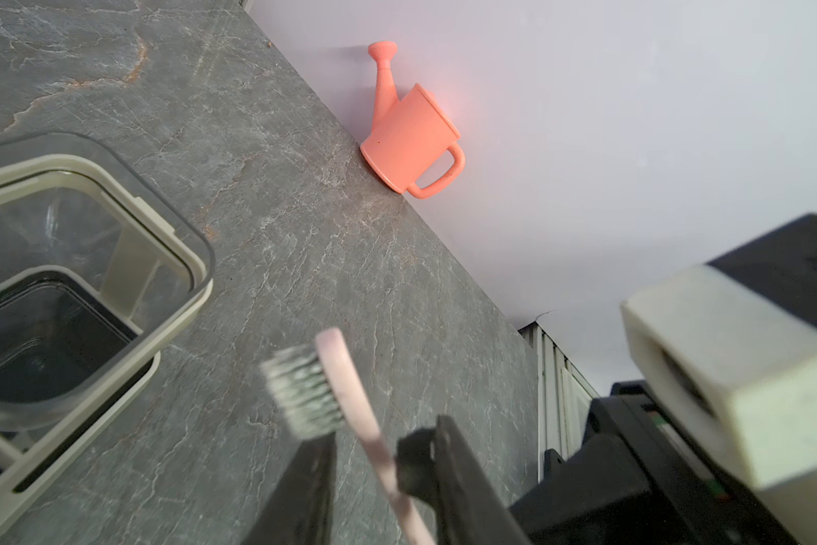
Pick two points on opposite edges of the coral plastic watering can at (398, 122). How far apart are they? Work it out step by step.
True span ≈ 12.0 cm
Edge pixels: (361, 150), (434, 97)
Span in the image = sqrt((434 - 361)^2 + (150 - 97)^2) = 90 px
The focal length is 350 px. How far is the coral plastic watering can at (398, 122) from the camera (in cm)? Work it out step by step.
Distance = focal length * true span / span in the image = 350 * 12.0 / 90 = 46.7 cm
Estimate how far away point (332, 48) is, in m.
0.554
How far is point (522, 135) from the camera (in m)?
0.507
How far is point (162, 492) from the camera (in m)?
0.177
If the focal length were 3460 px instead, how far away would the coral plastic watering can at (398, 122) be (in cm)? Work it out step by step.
Distance = focal length * true span / span in the image = 3460 * 12.0 / 90 = 461.3 cm
